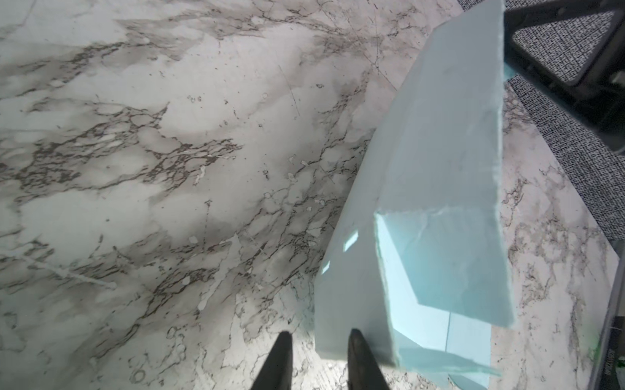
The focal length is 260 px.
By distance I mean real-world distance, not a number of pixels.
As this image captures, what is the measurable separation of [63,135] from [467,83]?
224mm

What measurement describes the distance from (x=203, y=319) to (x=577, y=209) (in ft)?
1.974

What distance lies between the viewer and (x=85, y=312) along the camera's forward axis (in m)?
0.134

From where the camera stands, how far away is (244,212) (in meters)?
0.186

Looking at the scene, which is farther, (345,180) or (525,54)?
(345,180)

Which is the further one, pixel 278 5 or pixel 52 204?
pixel 278 5

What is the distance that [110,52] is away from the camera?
0.186 m

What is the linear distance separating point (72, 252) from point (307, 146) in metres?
0.169

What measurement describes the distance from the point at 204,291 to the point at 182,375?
41 millimetres

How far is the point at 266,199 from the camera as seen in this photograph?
0.197m

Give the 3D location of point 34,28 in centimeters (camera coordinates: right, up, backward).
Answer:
(-17.7, 10.0, -17.1)

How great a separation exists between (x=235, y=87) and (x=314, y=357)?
20.5cm

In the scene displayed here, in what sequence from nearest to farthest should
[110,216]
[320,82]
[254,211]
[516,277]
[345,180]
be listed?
[110,216] → [254,211] → [345,180] → [320,82] → [516,277]

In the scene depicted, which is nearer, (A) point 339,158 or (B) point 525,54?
(B) point 525,54

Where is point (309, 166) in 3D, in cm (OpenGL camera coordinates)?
(-0.2, 2.3, -22.4)

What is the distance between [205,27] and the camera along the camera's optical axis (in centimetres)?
22.8

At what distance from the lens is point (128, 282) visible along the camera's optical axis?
0.477ft

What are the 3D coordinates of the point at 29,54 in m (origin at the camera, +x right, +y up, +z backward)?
(-0.174, 0.081, -0.165)

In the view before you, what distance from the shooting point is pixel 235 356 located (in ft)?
0.505

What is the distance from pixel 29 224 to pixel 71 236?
0.061ft

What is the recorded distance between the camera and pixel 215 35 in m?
0.230

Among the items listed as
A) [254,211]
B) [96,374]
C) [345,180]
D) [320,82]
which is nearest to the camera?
[96,374]

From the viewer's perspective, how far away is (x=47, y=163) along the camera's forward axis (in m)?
0.149
